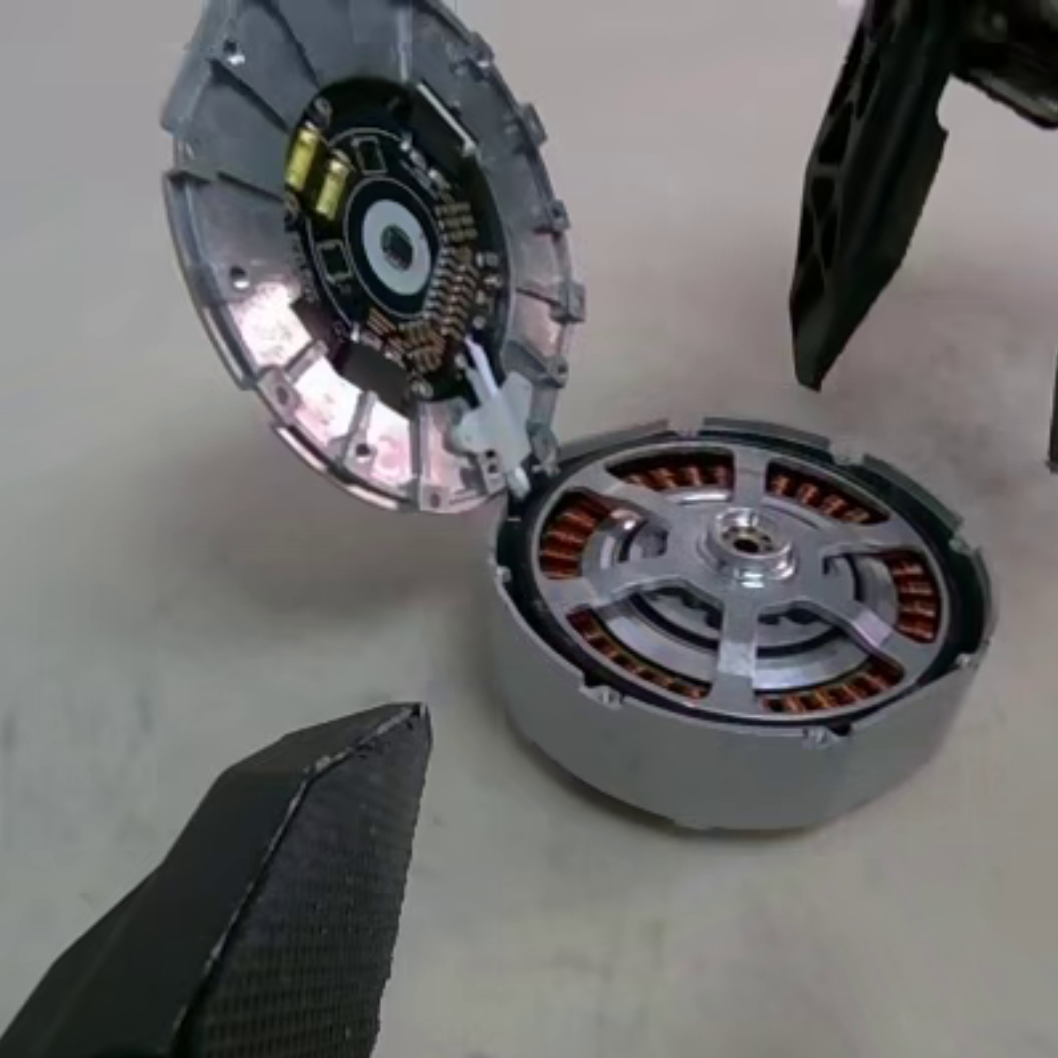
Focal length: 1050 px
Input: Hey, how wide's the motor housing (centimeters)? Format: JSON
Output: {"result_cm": 8.7}
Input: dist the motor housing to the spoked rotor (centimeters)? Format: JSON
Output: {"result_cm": 3.9}
